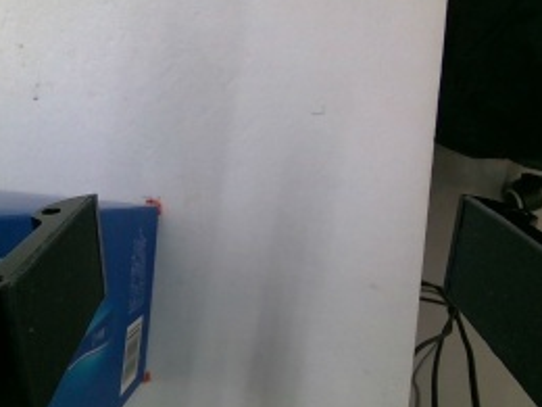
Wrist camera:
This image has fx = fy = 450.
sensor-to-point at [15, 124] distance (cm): 25.4
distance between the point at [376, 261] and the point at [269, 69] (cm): 11.9
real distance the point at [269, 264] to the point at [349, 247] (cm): 4.4
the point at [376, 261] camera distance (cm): 24.9
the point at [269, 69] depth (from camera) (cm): 25.0
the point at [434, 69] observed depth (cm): 24.8
